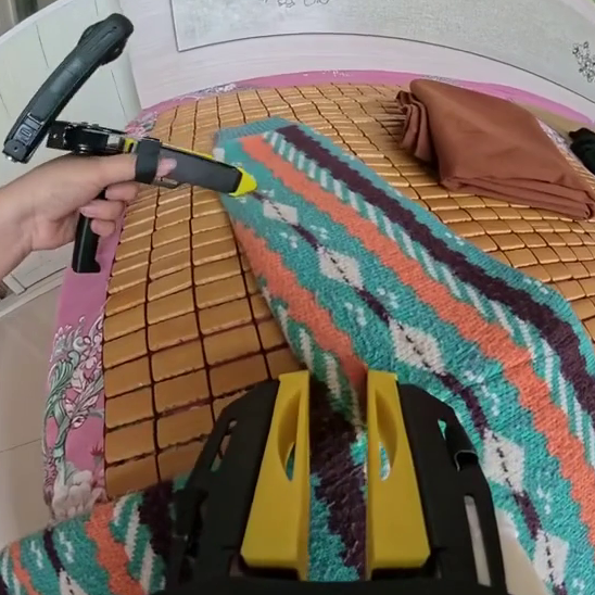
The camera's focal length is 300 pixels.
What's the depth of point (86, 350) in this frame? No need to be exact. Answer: 0.22 m
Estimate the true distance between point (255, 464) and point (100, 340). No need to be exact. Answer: 0.21 m
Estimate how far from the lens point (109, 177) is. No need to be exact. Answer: 0.21 m
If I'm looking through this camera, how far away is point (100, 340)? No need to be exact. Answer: 0.22 m
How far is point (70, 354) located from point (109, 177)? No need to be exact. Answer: 0.14 m
